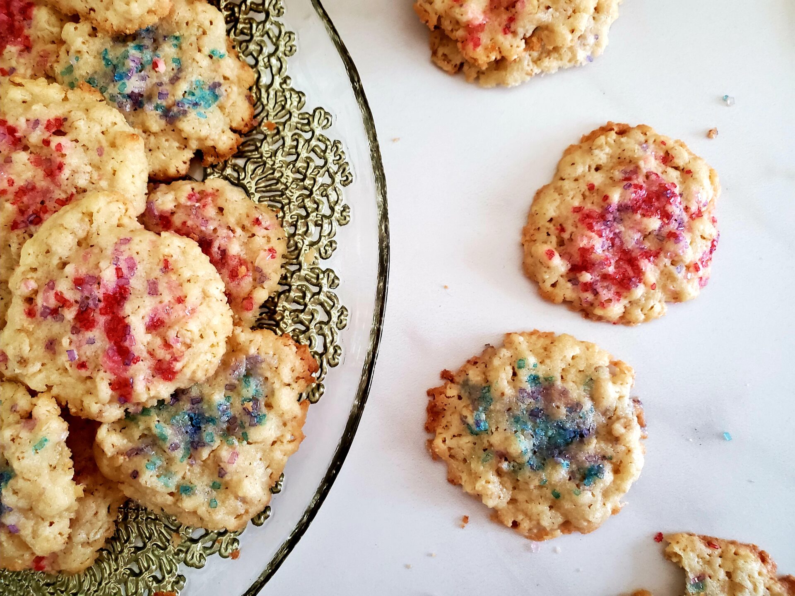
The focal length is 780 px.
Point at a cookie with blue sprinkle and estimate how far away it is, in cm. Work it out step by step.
Pixel: (540, 432)
Endpoints: (430, 389), (638, 475)
Apparent span = √((638 − 430)² + (475 − 389)²) = 225 px
Actual span ≈ 6.8 cm
Depth = focal length × actual span / apparent span = 780 × 6.8 / 225 = 23.6 cm
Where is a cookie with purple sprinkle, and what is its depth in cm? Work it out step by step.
Pixel: (215, 436)
Endpoints: (131, 497), (314, 361)
Apparent span = √((314 − 131)² + (497 − 361)²) = 228 px
Actual span ≈ 5.9 cm
Depth = focal length × actual span / apparent span = 780 × 5.9 / 228 = 20.2 cm
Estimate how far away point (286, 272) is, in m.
0.209
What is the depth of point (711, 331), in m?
0.252
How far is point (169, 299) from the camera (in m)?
0.193
